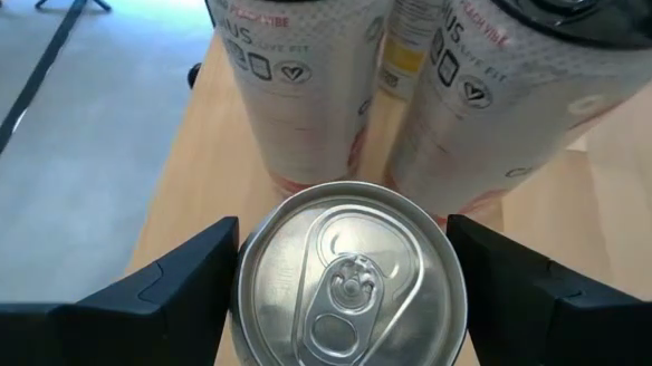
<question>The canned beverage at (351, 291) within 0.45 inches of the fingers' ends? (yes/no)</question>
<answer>no</answer>
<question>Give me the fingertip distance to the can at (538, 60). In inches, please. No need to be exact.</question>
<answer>3</answer>
